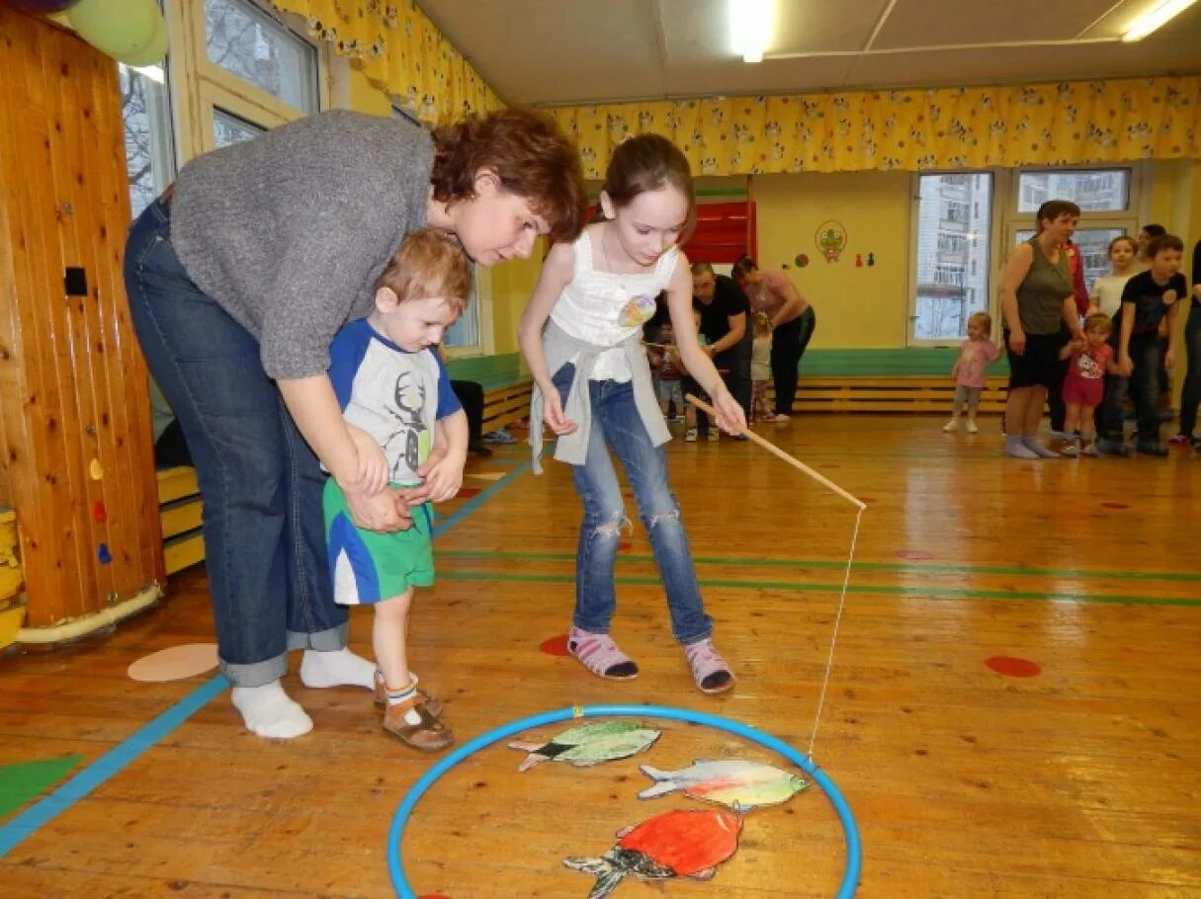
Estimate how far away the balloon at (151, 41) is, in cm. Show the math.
Endpoints: (160, 9), (133, 67)
Physical span ≈ 17.7 cm
Apparent span = √((160 − 133)² + (67 − 9)²) = 64 px
Focal length ≈ 840 px
Depth = focal length × physical span ÷ apparent span = 840 × 17.7 ÷ 64 = 232.3 cm
